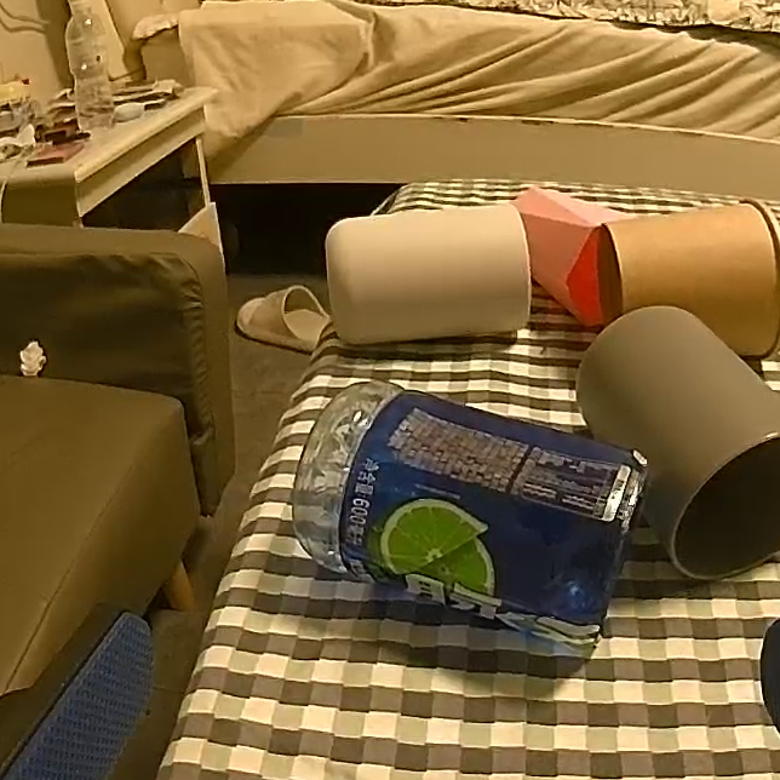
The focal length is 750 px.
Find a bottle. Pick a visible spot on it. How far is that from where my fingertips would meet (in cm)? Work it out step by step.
Where the fingertips would meet: pixel (452, 598), depth ≈ 13.1 cm
Bottle: pixel (418, 494), depth ≈ 22.8 cm
Forward = object depth - fingertip depth = 22.8 - 13.1 = 9.7 cm
Right of the fingertips ≈ -1.1 cm
Down from the fingertips ≈ -0.7 cm
Distance = sqrt(forward^2 + right^2 + down^2) = sqrt(9.7^2 + (-1.1)^2 + (-0.7)^2) = 9.8 cm
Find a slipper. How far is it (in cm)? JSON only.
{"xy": [290, 320], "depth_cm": 136.8}
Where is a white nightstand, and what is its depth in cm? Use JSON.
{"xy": [21, 194], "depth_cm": 86.5}
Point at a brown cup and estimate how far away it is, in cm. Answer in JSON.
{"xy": [707, 412], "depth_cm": 25.0}
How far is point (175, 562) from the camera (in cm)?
75.7
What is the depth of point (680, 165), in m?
1.280
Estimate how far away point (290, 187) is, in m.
1.645
